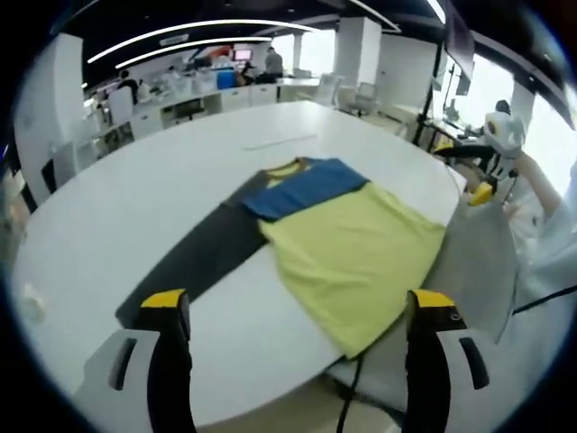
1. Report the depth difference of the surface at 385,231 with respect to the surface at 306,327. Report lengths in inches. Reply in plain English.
Measured from the camera, the surface at 385,231 sits behind the surface at 306,327 by 5.4 inches.
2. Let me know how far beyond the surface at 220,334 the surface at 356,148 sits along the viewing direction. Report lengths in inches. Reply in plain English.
The surface at 356,148 is more remote from the camera than the surface at 220,334 by 17.6 inches.
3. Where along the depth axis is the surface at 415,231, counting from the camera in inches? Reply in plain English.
The distance between the lens and the surface at 415,231 is 14.3 inches.
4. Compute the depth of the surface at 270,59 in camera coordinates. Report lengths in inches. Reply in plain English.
In camera coordinates, the surface at 270,59 has a depth of 138.6 inches.
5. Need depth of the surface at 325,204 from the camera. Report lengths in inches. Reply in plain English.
The distance from the camera to the surface at 325,204 is 16.2 inches.
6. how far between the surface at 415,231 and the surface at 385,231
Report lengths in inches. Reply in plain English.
Taking depth into account, the surface at 415,231 and the surface at 385,231 are 3.1 inches apart.
